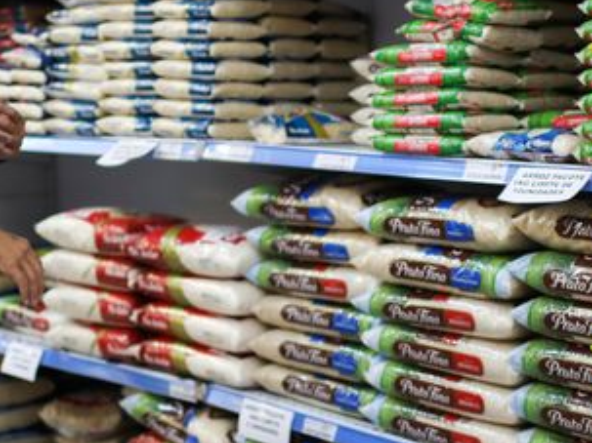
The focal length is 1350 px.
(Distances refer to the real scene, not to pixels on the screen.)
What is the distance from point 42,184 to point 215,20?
145cm

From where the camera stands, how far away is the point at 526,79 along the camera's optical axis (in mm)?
2907

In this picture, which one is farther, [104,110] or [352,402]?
[104,110]

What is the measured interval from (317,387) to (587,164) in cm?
92

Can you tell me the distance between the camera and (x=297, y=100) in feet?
12.0

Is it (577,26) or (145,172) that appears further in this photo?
(145,172)

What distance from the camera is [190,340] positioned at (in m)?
3.55

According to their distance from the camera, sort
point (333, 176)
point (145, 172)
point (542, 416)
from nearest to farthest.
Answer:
point (542, 416), point (333, 176), point (145, 172)

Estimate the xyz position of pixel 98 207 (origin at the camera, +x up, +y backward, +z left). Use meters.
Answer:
(0.04, -4.24, 0.62)

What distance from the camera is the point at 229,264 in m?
3.42

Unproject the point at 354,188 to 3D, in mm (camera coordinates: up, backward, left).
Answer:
(78, -3189, -137)

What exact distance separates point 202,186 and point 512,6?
1646 millimetres

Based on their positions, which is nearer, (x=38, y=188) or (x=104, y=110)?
(x=104, y=110)

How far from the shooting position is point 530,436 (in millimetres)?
2723

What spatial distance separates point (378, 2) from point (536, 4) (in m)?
0.94

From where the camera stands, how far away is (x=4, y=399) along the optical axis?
14.1 ft

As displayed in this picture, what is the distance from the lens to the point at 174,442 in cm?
358

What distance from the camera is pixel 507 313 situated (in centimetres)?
278

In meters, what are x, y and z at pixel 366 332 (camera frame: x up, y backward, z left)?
(-0.25, -3.04, -0.16)

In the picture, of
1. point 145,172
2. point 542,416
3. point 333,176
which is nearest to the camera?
point 542,416

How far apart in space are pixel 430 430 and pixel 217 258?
822 millimetres

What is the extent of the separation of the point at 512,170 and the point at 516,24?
424 mm

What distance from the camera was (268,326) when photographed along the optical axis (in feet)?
11.3
